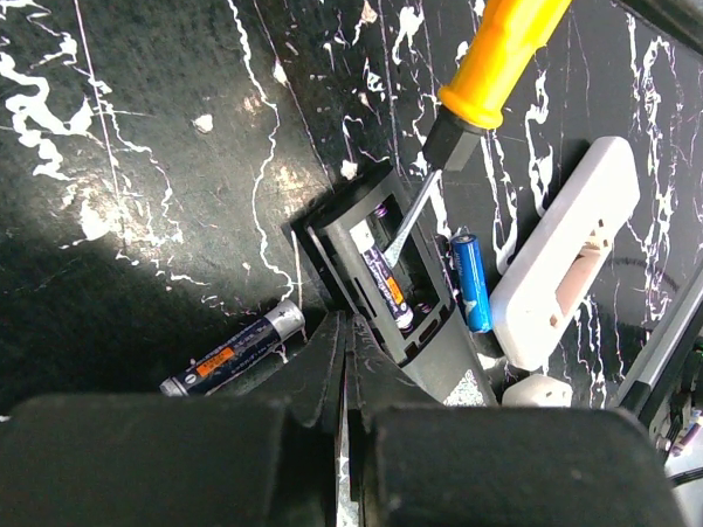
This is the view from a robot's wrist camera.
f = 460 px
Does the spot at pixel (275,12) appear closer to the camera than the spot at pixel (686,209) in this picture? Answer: Yes
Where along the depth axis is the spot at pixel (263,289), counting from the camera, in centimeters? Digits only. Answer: 13.4
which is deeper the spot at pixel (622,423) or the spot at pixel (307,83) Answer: spot at pixel (307,83)
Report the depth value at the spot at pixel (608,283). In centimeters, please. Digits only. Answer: 29.4
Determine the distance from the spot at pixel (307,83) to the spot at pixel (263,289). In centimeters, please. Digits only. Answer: 6.2
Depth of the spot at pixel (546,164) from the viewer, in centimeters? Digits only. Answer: 22.4
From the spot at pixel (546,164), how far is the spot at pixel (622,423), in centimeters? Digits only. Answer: 21.5
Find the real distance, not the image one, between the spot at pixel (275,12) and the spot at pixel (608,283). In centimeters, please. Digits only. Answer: 26.6
